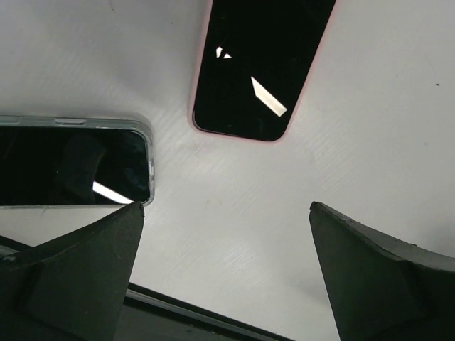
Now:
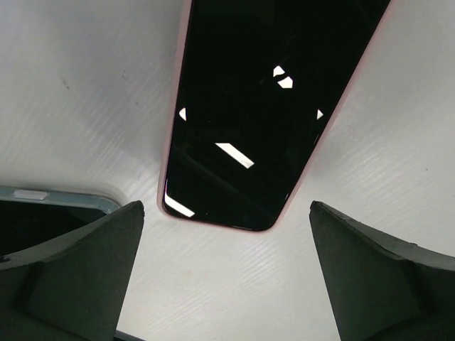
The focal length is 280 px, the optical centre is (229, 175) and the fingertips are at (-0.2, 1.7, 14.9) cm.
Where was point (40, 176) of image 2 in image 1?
[78, 103]
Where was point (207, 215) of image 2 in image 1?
[229, 127]
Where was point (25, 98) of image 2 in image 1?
[74, 20]
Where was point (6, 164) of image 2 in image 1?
[49, 90]
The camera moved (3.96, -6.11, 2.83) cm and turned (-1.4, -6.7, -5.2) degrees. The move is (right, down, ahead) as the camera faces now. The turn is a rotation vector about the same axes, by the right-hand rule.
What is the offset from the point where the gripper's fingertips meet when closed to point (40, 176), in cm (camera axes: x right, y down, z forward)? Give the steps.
Match in image 1: (78, 103)
Lens distortion: small
With the camera's turn undone = (78, 103) rotated by (1.4, 6.7, 5.2) degrees = (124, 88)
Shift in y = 88 - 176 = -88 px
Pixels from centre = 88 - 175 = -87 px
Depth = (focal length * move down - pixels from centre * move ahead) / shift = (280 * (-6.11) - (-87) * 2.83) / (-88) = (-1710.8 - (-246.21)) / (-88) = -1464.59 / (-88) = 16.6 cm
Right of the camera: about -11.4 cm
Down from the camera: about 0.1 cm
From the fingertips = (right, down, depth) - fingertips = (-11.4, 0.1, 16.6) - (-0.2, 1.7, 14.9) = (-11.2, -1.6, 1.7) cm
Is that point where the fingertips would close? no
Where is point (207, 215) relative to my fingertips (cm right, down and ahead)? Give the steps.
Match in image 1: (229, 127)
Lens distortion: small
With the camera's turn undone = (229, 127) rotated by (1.4, 6.7, 5.2) degrees = (267, 121)
Shift in y = 121 - 215 = -94 px
Pixels from centre = 121 - 175 = -54 px
Depth = (focal length * move down - pixels from centre * move ahead) / shift = (280 * (-6.11) - (-54) * 2.83) / (-94) = (-1710.8 - (-152.82)) / (-94) = -1557.98 / (-94) = 16.6 cm
Right of the camera = (x - centre x) * depth / focal length = (207 - 229) * 16.6 / 280 = -1.3 cm
Down from the camera = (y - centre y) * depth / focal length = (215 - 175) * 16.6 / 280 = 2.4 cm
From the fingertips = (right, down, depth) - fingertips = (-1.3, 2.4, 16.6) - (-0.2, 1.7, 14.9) = (-1.1, 0.7, 1.7) cm
Is that point where the fingertips would close? maybe
